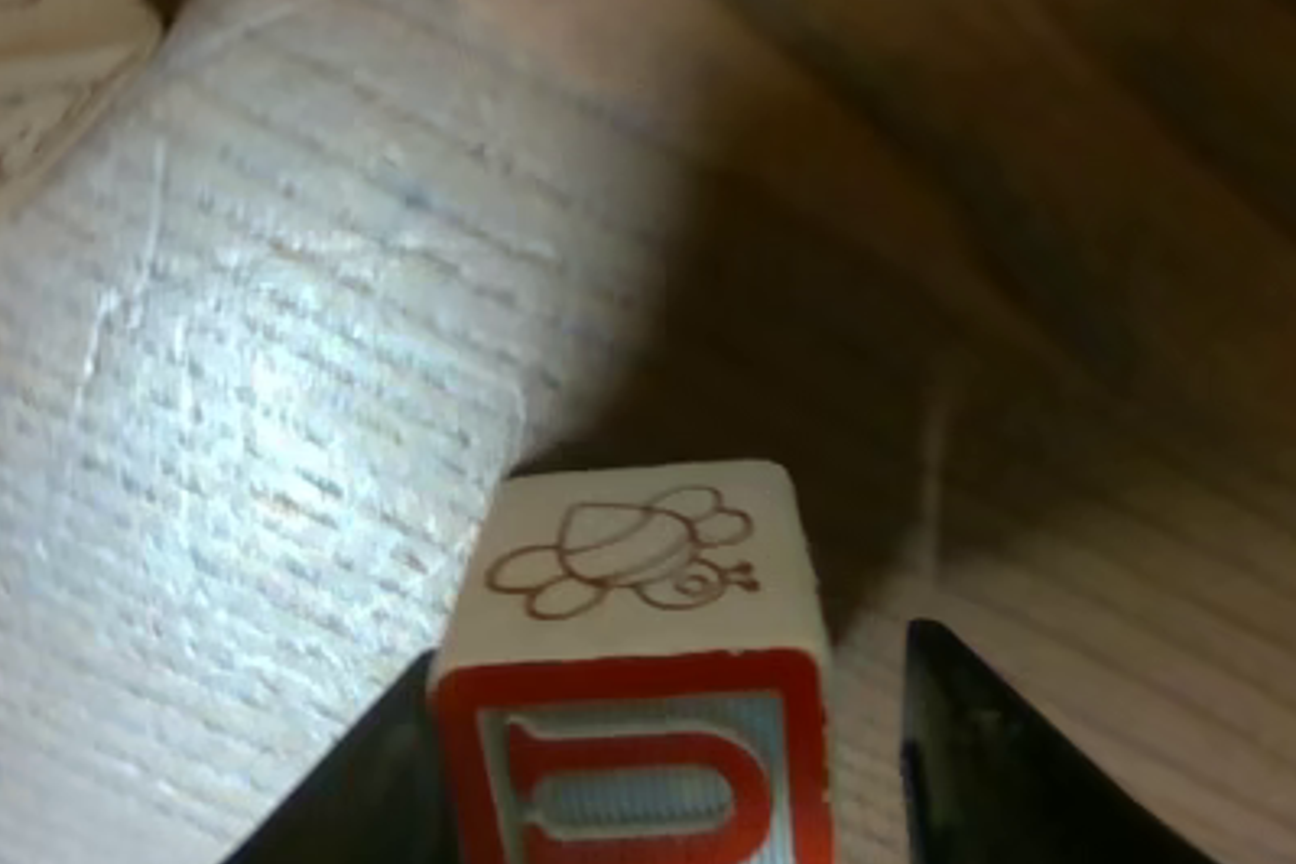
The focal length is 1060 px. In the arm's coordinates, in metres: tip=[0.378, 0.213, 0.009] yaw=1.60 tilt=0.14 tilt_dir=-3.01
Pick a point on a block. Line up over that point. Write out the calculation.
Block: pixel (635, 660)
Spot straight below the gripper: (653, 729)
Error right in the picture: about -0.001 m
Error up in the picture: about 0.016 m
Picture right, in the arm's axes = (cos(yaw), sin(yaw)) = (cos(1.60), sin(1.60)) = (-0.029, 1.000)
Picture up, in the arm's axes = (-sin(yaw), cos(yaw)) = (-1.000, -0.029)
Move = error right * picture right + error up * picture up = -0.001 * (-0.029, 1.000) + 0.016 * (-1.000, -0.029) = (-0.016, -0.001) m
Target = tip + move = (0.378, 0.213) + (-0.016, -0.001) = (0.362, 0.212) m
Distance to move = sqrt((-0.016)^2 + (-0.001)^2) = 0.016 m
Lined up before the move (within 0.02 m)? 0.016 < 0.02, so yes
